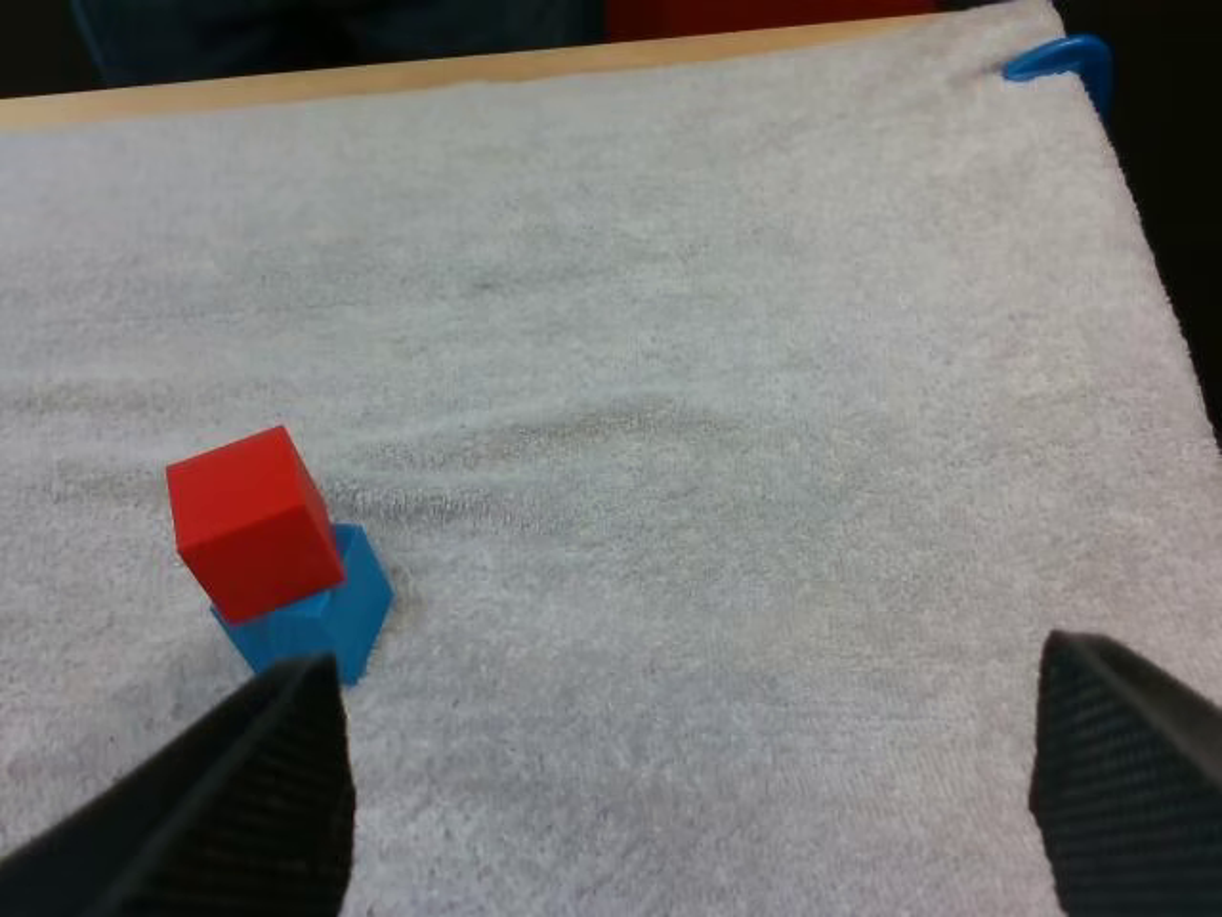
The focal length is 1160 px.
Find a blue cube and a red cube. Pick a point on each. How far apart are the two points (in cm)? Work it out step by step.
Blue cube: at (337, 621), depth ≈ 37.8 cm
Red cube: at (252, 530), depth ≈ 34.6 cm
Difference in the image plane ≈ 3.6 cm
Depth difference = 37.8 - 34.6 = 3.2 cm
Total distance = sqrt(difference in the image plane^2 + depth difference^2) = sqrt(3.6^2 + 3.2^2) = 4.8 cm
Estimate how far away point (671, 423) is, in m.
0.457
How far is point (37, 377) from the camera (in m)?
0.528
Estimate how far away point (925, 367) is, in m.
0.459
